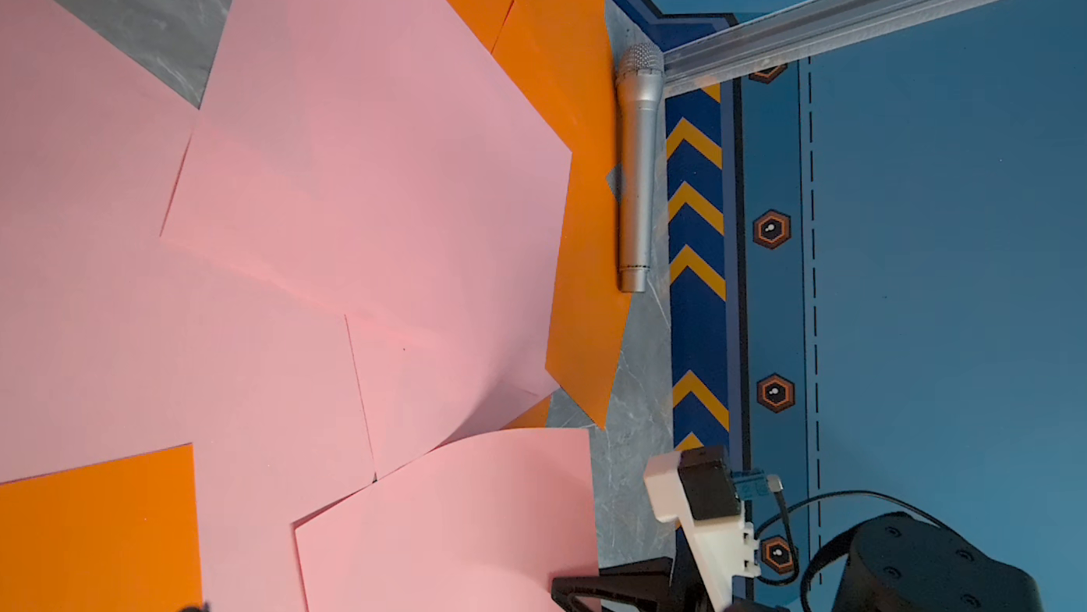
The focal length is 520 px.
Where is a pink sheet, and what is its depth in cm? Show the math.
Location: (373, 180)
Endpoints: (227, 24), (536, 400)
Size in the image = √((536 - 227)² + (400 - 24)²) = 487 px
Physical size ≈ 30.4 cm
Distance from the camera = focal length × physical size / size in the image = 520 × 30.4 / 487 = 32.5 cm
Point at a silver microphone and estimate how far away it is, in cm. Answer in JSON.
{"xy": [639, 73], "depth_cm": 51.8}
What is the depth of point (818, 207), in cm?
63.7
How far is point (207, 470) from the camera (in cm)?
22.5
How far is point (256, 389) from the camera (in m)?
0.242
